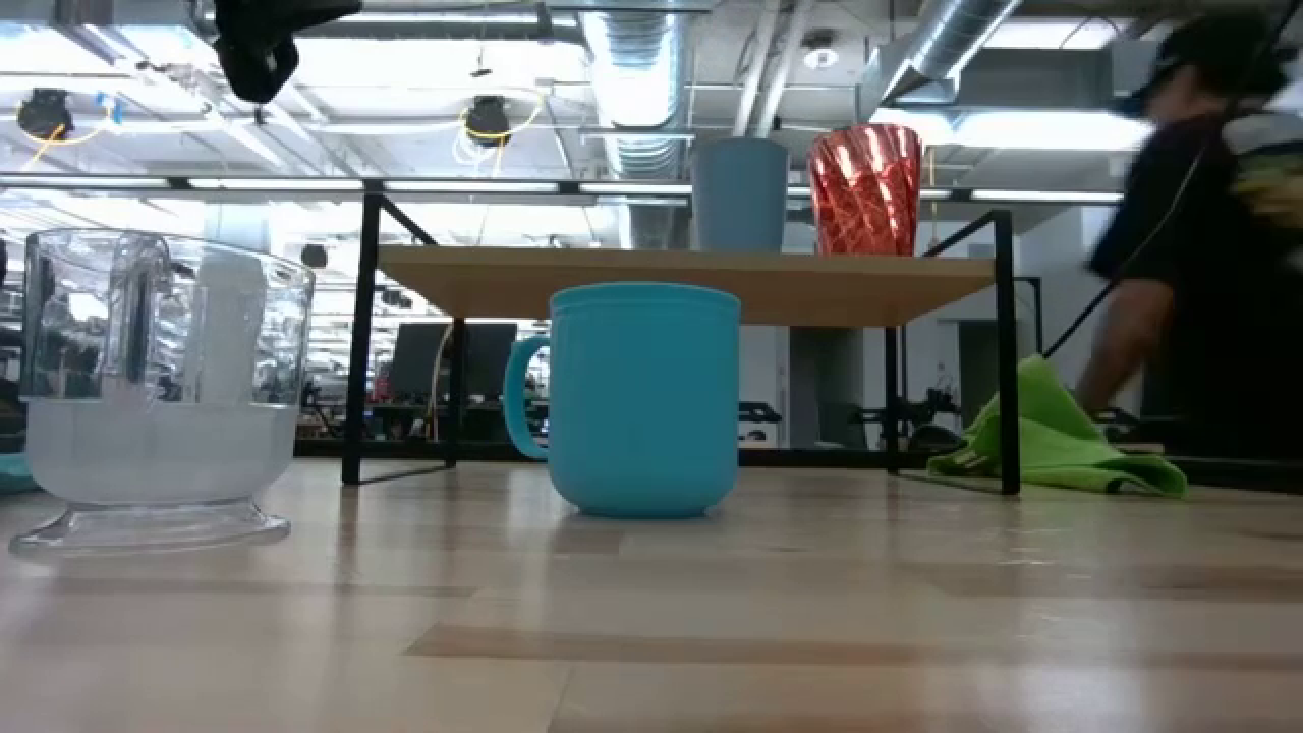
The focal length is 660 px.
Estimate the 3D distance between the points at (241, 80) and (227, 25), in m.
0.034
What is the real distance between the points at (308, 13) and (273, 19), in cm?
2.2
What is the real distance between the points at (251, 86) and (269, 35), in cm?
4.4
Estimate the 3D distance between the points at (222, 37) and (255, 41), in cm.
2.5
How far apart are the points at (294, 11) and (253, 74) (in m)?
0.057
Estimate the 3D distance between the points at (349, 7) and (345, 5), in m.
0.003
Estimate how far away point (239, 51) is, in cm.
45.4
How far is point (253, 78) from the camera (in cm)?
44.8
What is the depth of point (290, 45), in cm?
48.6
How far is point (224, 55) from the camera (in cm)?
43.6
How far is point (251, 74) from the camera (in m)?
0.445
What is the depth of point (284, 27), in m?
0.425
